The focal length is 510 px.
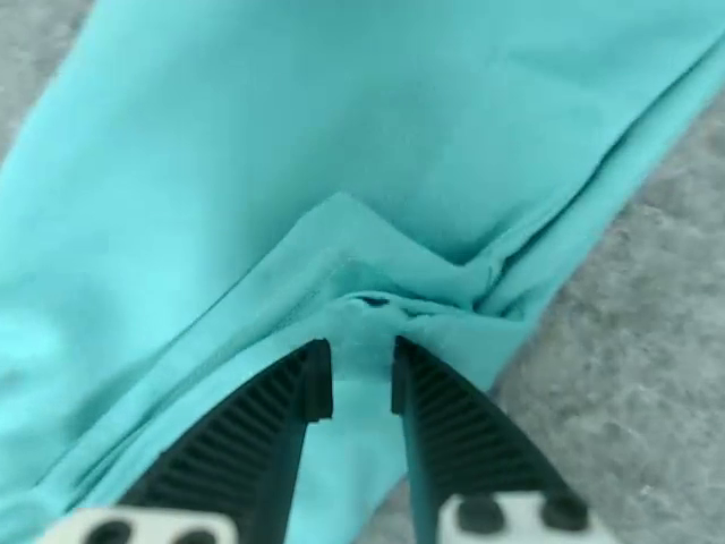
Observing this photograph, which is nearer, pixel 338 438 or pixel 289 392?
pixel 289 392

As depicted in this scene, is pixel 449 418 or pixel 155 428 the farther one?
pixel 155 428

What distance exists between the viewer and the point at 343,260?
0.431 feet

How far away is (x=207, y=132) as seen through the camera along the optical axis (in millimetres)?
135

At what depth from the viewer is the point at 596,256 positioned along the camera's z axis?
0.143 metres

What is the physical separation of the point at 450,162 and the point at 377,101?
25mm

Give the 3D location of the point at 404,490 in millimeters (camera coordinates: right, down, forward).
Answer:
(14, 66, 156)

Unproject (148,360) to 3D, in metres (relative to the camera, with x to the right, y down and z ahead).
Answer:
(-0.060, 0.025, 0.145)

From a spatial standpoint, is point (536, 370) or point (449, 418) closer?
point (449, 418)

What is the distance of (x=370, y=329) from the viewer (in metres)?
0.129

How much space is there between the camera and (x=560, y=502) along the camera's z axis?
7.7cm

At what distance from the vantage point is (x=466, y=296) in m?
0.129

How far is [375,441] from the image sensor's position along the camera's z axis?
139 millimetres

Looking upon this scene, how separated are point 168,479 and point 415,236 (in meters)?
0.081

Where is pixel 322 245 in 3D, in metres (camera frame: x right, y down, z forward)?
(-0.010, -0.007, 0.132)

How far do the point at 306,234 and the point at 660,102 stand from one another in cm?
9.0

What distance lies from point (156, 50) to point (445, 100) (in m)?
0.078

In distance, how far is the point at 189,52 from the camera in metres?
0.137

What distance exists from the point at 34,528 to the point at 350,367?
0.109 m

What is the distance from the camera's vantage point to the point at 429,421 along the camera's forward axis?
10.0 centimetres
